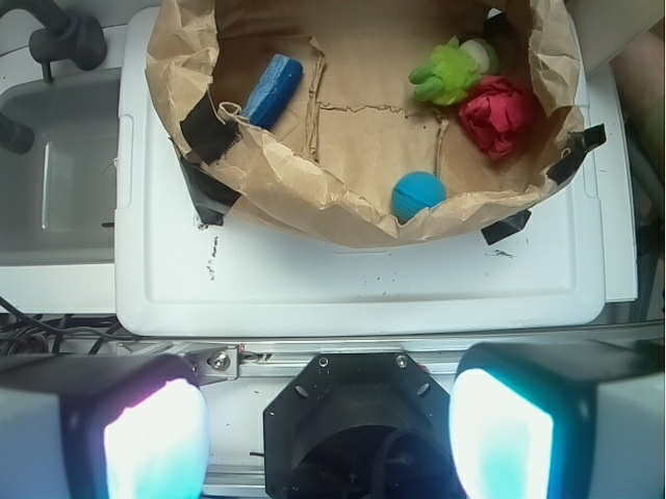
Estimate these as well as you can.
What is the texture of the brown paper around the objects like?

The brown paper is creased and wrinkled.

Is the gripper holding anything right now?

No, it isn't holding anything

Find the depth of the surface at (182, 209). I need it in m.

About 0.289 m.

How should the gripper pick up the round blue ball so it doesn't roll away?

Grip it gently around its middle

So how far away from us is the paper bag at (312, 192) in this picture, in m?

About 0.163 m.

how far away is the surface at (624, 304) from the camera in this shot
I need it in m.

About 0.268 m.

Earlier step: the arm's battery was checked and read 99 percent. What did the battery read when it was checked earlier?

The battery read 99 percent.

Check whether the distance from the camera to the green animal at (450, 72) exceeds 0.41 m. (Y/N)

N.

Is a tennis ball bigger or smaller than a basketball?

A tennis ball is smaller than a basketball.

